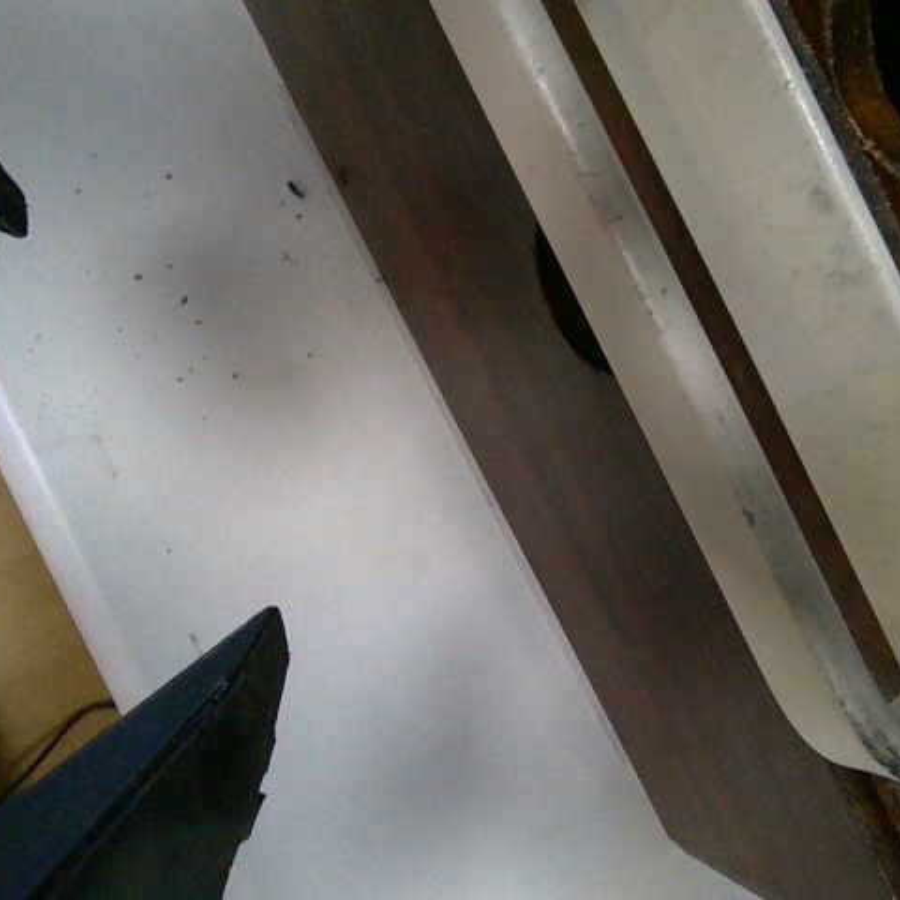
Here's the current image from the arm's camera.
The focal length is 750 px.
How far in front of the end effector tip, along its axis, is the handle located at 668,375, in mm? Roughly 13 mm.
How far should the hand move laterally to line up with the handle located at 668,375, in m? It comes to 0.011 m to the right.
